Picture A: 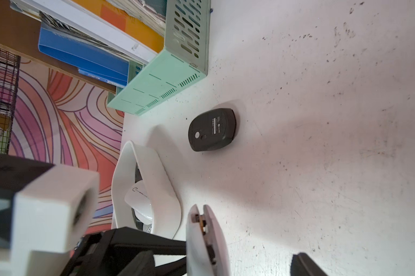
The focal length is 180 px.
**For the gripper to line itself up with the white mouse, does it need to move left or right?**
left

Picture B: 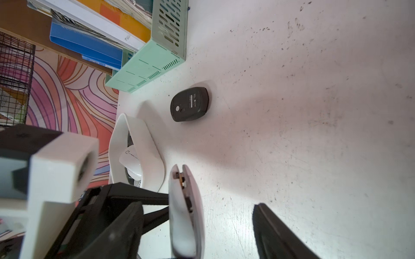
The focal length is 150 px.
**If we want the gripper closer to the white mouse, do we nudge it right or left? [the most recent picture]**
left

